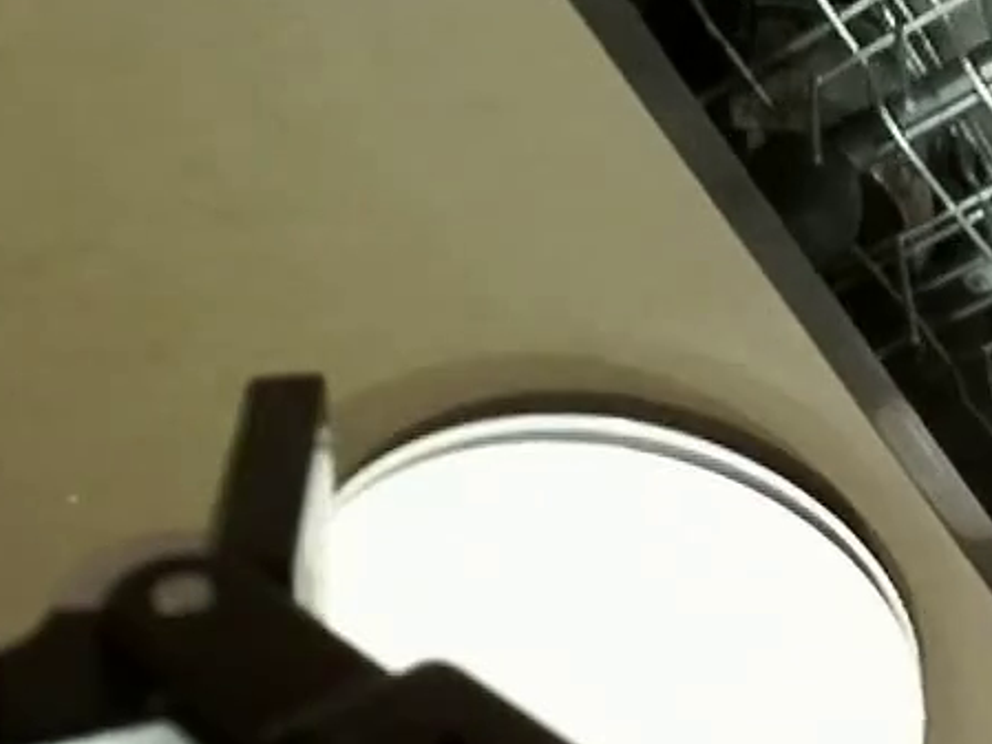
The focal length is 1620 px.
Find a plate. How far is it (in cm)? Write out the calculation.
Location: (632, 610)
Opposite edges: (372, 458), (925, 725)
Size in the image = sqrt((925 - 372)^2 + (725 - 458)^2) = 614 px
Actual size: about 18.2 cm
Distance = focal length * actual size / size in the image = 1620 * 18.2 / 614 = 48.0 cm
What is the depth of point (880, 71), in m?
0.740
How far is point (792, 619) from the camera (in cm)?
47.3
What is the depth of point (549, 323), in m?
0.465
